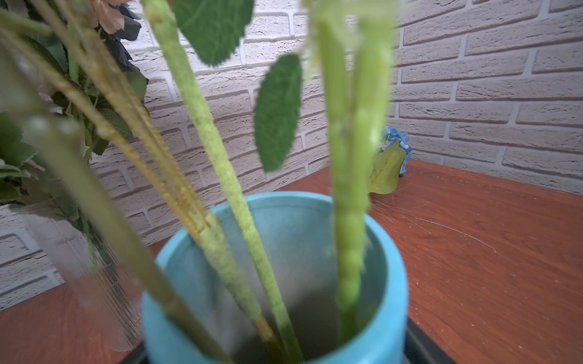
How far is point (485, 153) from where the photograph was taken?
50.8 centimetres

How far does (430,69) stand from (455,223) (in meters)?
0.404

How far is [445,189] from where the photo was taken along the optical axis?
0.470 meters

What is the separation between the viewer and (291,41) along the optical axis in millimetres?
517

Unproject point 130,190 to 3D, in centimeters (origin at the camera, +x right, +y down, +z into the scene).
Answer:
(-32.8, 0.5, 42.7)

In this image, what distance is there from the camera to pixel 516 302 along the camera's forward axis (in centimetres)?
24.7

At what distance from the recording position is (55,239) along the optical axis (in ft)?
0.682

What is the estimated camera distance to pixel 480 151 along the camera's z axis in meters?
0.515

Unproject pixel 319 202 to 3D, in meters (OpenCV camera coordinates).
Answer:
(0.015, 0.006, 0.093)

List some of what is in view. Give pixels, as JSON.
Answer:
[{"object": "clear glass vase", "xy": [78, 252]}]

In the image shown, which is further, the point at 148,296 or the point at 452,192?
the point at 452,192

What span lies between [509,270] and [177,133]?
611 millimetres

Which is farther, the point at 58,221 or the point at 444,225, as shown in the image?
the point at 444,225

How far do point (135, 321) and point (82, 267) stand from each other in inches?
3.59

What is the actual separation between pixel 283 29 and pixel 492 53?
0.468m

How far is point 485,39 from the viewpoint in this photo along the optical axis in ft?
1.463

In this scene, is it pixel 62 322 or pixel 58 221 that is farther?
pixel 62 322

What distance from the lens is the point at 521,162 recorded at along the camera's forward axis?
46.1 centimetres
